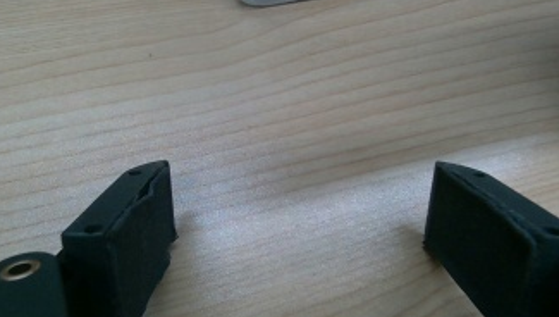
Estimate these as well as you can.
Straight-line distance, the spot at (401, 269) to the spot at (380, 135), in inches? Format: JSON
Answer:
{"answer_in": 1.7}
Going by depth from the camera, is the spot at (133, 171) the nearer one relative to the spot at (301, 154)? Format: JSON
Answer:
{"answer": true}
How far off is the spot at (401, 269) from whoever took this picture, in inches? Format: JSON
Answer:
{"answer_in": 4.0}
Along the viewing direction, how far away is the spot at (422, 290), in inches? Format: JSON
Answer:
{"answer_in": 3.9}
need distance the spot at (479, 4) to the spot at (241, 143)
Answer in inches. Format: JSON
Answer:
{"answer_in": 4.6}
